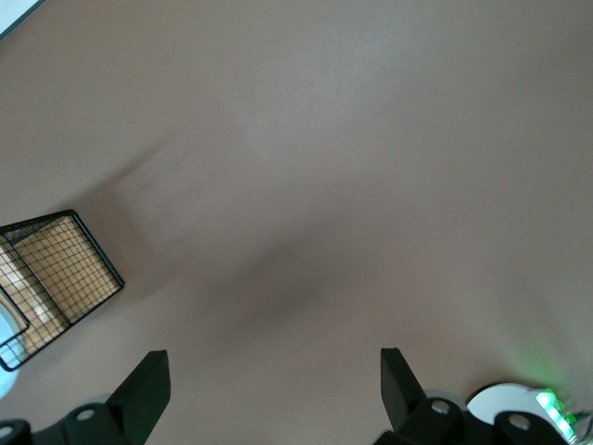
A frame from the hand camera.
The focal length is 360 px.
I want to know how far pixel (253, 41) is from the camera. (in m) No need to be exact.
Roughly 0.53 metres.
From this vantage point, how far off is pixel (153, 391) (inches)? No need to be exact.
Roughly 5 inches.
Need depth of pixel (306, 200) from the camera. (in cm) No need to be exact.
Approximately 58 centimetres.
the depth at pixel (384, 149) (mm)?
The depth is 559 millimetres.
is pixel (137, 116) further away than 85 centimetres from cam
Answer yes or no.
no
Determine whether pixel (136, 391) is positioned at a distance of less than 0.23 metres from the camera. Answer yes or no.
yes
